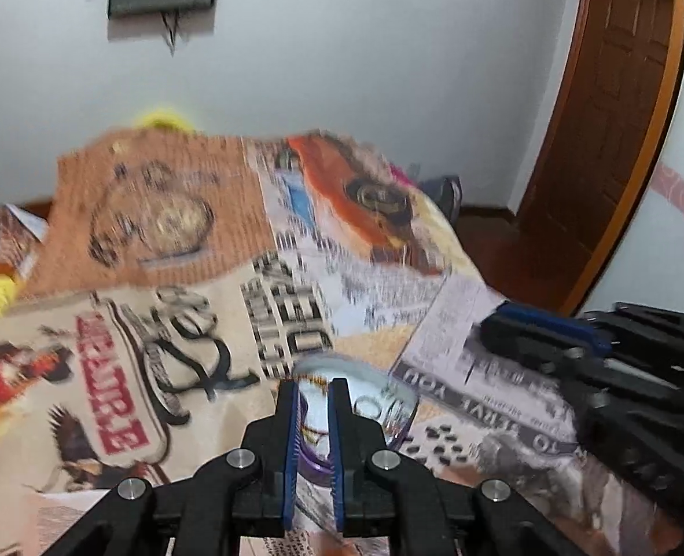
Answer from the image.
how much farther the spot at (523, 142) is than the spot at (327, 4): 79 cm
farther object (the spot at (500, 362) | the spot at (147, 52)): the spot at (147, 52)
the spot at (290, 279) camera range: 38 cm
